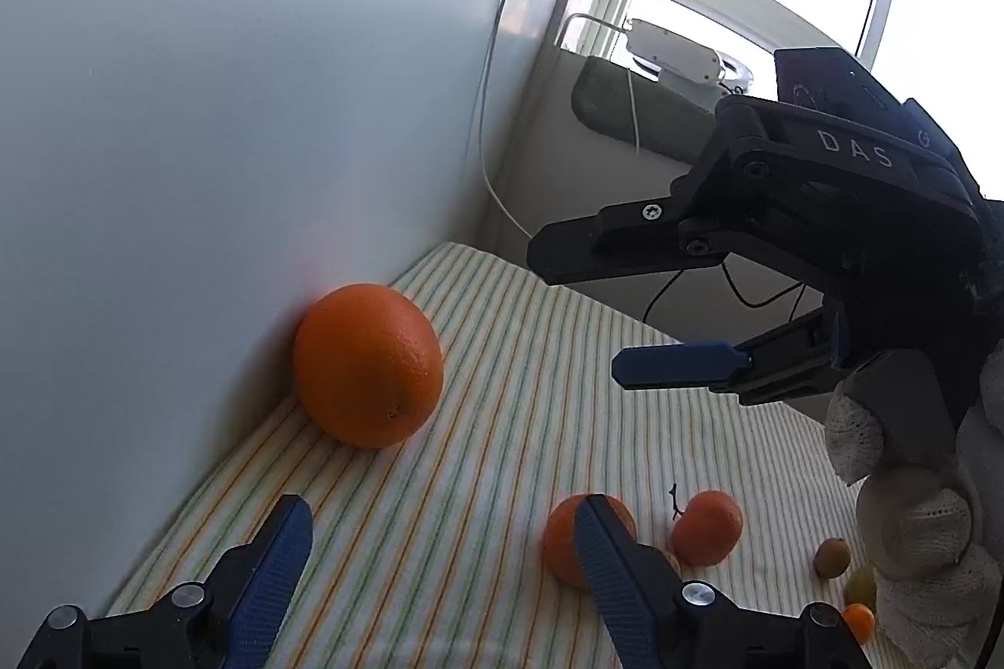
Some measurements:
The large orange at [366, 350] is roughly 6.0 cm across.
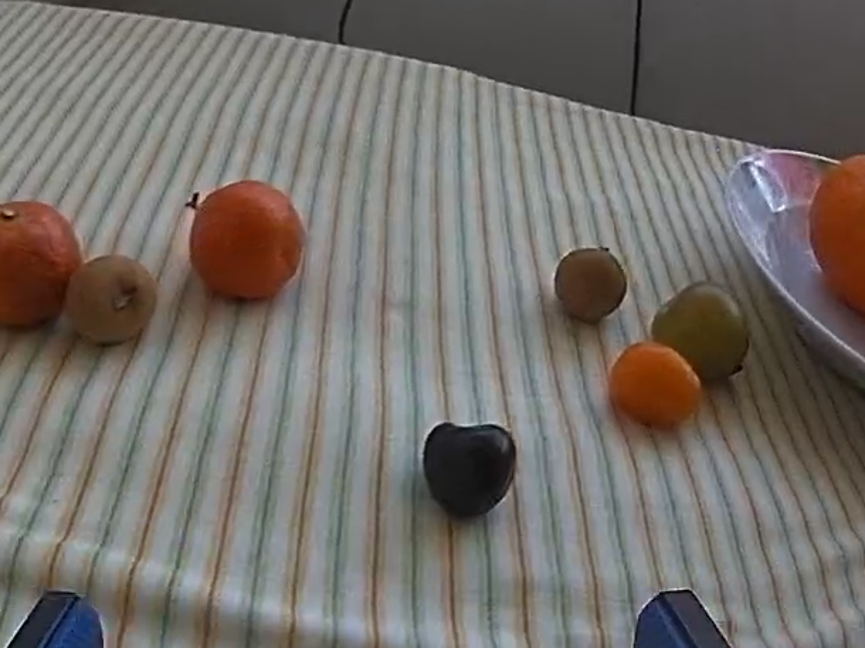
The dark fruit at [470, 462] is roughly 2.3 cm across.
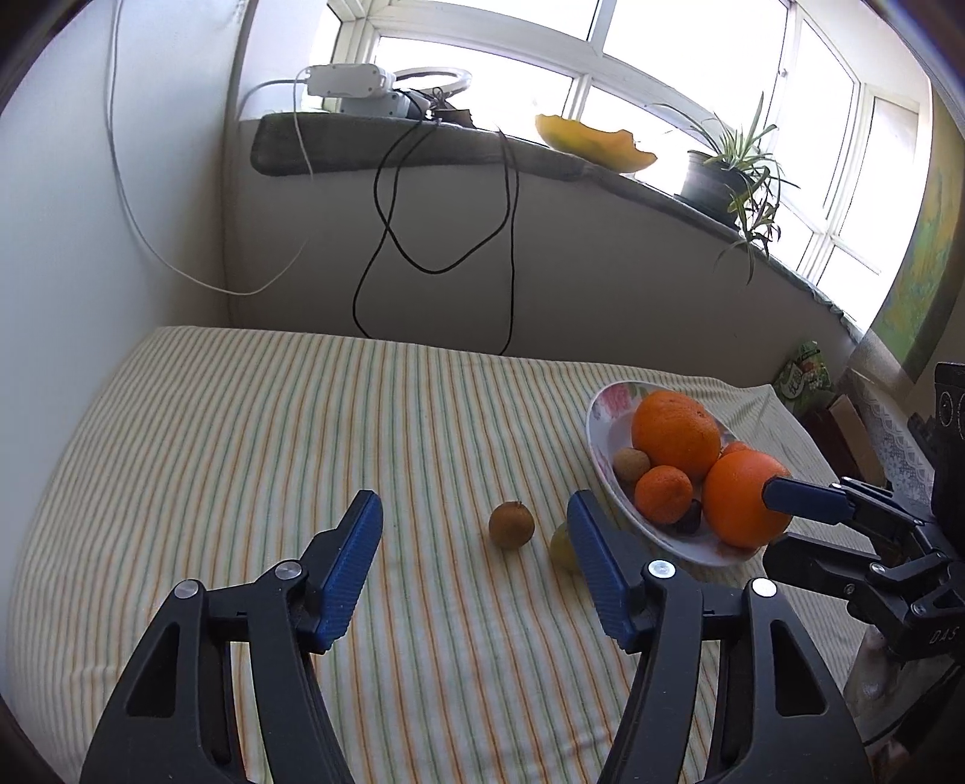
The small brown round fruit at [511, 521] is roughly 2.5 cm across.
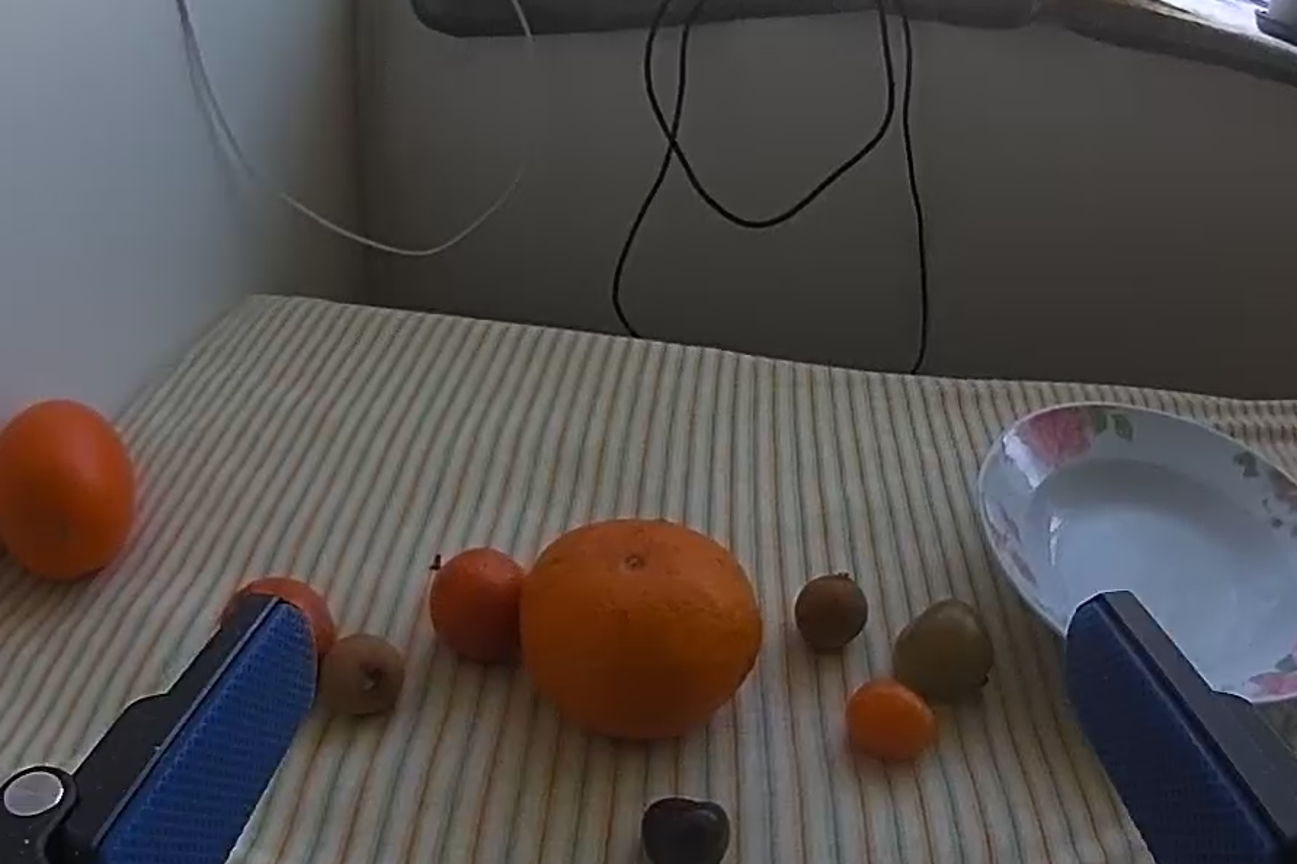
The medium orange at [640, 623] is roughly 7.1 cm across.
